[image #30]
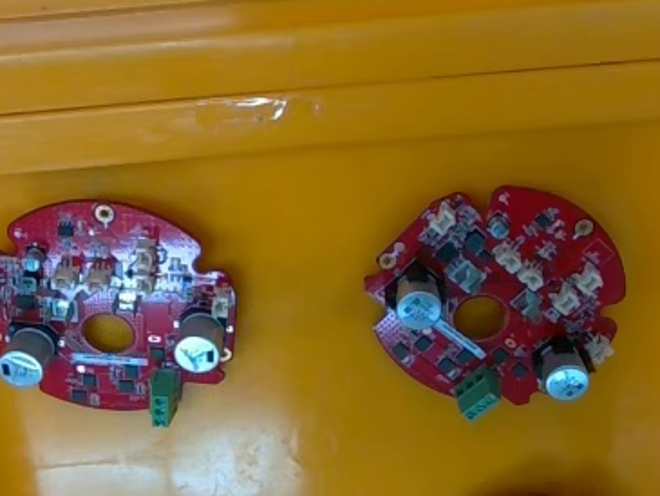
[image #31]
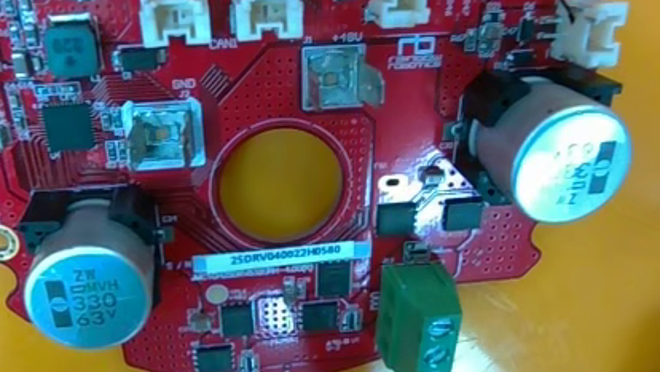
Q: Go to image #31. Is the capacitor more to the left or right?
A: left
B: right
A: B
